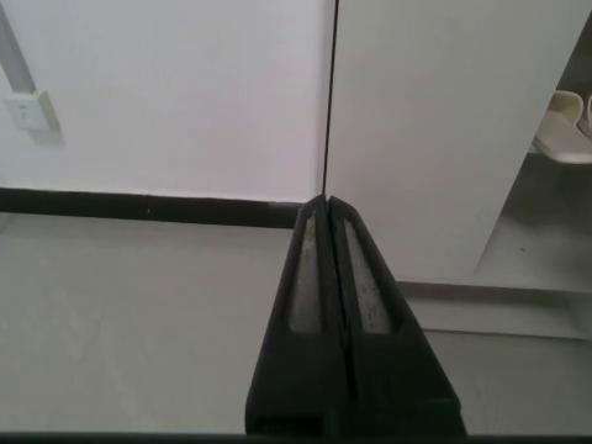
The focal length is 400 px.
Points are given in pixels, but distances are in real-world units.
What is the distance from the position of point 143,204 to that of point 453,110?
2.280ft

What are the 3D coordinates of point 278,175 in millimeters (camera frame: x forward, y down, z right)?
(847, -97, -37)

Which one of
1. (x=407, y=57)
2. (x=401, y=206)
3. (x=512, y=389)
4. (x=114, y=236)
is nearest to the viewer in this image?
(x=407, y=57)

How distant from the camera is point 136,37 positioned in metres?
0.69

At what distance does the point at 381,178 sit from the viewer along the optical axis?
0.51m

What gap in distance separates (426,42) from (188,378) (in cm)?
58.8

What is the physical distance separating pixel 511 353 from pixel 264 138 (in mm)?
599

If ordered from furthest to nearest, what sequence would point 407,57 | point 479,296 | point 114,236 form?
point 114,236 → point 479,296 → point 407,57

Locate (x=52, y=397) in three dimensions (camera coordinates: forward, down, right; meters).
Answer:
(0.623, 0.278, -0.385)

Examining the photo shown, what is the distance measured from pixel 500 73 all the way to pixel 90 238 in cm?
84.1

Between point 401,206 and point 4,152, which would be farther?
point 4,152

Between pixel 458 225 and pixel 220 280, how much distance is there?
46.7cm

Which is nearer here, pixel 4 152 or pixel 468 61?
pixel 468 61

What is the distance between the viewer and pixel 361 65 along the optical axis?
419 mm

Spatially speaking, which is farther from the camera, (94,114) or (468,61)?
(94,114)

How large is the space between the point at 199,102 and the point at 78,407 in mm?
552

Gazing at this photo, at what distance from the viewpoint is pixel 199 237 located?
89.5 cm

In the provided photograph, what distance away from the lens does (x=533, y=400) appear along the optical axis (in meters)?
0.64

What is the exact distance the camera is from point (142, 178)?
0.87 meters

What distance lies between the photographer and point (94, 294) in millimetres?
777

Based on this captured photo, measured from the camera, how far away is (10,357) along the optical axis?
0.68 meters

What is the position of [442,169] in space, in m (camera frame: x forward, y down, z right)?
(0.498, -0.065, 0.181)

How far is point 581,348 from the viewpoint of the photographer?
2.321ft
